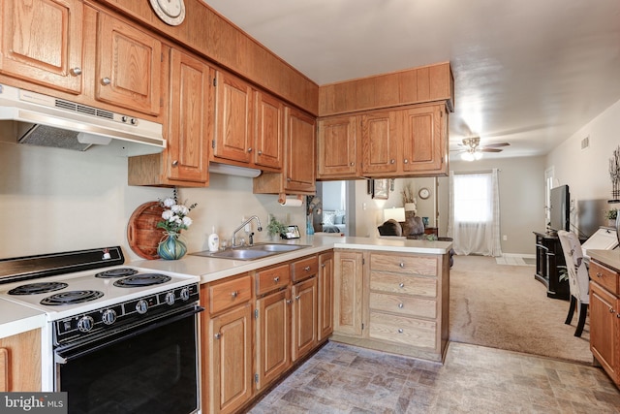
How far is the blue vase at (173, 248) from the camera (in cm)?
208.6
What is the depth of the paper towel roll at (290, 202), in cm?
328.9
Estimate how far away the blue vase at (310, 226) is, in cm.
391.8
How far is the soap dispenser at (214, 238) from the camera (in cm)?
247.1
